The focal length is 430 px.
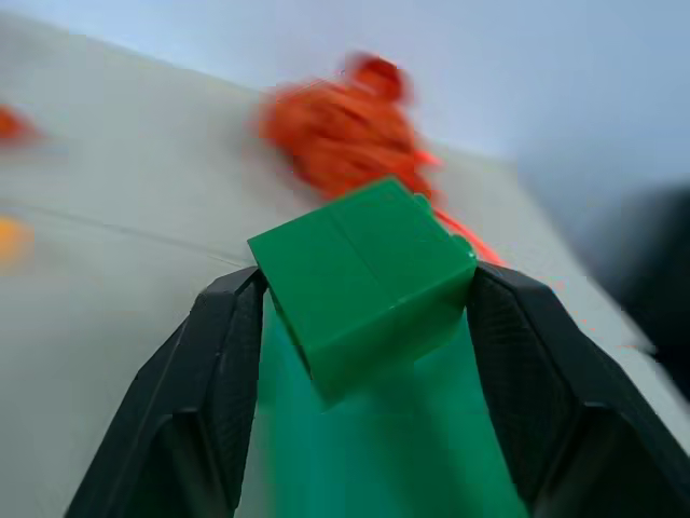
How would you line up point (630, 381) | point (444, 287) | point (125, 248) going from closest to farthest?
point (630, 381)
point (444, 287)
point (125, 248)

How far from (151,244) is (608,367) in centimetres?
27.2

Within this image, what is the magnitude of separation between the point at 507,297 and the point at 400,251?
0.082 feet

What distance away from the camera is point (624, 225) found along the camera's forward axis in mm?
819

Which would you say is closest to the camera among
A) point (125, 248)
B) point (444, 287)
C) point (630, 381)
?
point (630, 381)

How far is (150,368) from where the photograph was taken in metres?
0.065

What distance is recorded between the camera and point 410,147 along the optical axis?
37.5 centimetres

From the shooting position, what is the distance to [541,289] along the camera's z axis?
76mm

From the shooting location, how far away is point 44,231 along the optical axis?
0.835ft

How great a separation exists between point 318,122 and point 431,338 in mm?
295

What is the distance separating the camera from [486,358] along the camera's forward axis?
3.33 inches

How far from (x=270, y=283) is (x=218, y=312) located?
19 mm

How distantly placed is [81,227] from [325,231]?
233 mm

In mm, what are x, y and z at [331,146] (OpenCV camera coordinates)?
(-7, -93, 354)

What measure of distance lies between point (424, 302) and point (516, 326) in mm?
22

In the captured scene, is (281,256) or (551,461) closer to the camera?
(551,461)

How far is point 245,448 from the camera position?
0.251ft

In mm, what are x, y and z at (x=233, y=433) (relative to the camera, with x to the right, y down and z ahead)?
(-18, 29, 70)

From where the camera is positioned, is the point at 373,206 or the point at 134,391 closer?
the point at 134,391

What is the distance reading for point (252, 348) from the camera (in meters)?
0.085

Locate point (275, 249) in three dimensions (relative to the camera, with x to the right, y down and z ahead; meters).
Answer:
(-0.014, -0.002, 0.096)

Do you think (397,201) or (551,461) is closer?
(551,461)

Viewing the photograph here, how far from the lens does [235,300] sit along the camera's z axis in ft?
0.255
